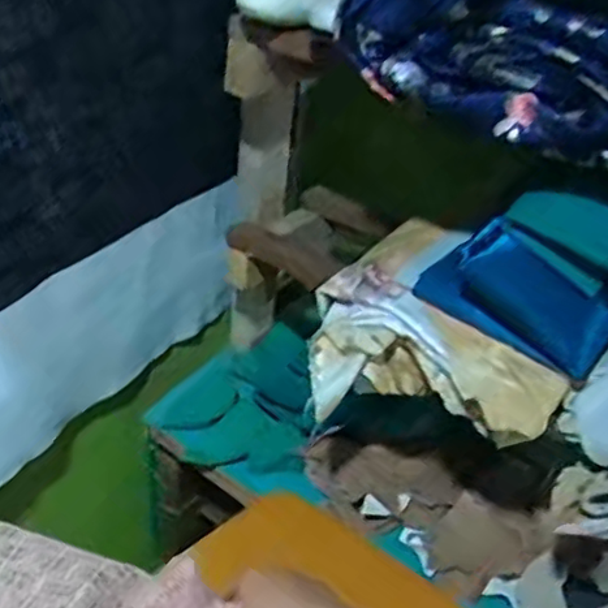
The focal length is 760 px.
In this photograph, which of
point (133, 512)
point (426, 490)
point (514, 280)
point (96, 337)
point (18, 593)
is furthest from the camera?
point (133, 512)

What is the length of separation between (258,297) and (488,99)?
1.722ft

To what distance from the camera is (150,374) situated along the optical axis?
1131mm

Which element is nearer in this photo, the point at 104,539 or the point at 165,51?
the point at 165,51

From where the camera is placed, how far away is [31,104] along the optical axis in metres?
0.703

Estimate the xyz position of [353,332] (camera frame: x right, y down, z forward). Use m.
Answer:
(0.046, 0.029, 0.759)

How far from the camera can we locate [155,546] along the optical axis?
1.162 meters

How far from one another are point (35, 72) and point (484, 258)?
0.444m

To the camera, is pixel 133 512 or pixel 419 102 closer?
pixel 419 102

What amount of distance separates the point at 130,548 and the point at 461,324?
693mm

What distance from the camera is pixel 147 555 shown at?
3.796ft

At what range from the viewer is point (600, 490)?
69.1 cm

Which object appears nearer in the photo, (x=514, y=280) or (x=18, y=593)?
(x=18, y=593)

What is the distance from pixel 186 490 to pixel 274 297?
346mm

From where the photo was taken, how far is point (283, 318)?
1101mm

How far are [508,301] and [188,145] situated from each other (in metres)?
0.433

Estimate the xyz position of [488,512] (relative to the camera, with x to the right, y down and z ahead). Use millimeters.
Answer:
(215, 248, 923)

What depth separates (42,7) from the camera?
0.679 metres

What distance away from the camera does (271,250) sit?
95.2 centimetres

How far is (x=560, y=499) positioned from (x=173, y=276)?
1.915 feet

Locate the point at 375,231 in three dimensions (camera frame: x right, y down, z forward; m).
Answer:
(0.094, -0.098, 1.068)

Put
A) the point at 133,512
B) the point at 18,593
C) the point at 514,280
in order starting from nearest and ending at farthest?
1. the point at 18,593
2. the point at 514,280
3. the point at 133,512

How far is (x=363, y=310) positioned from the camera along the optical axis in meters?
0.749
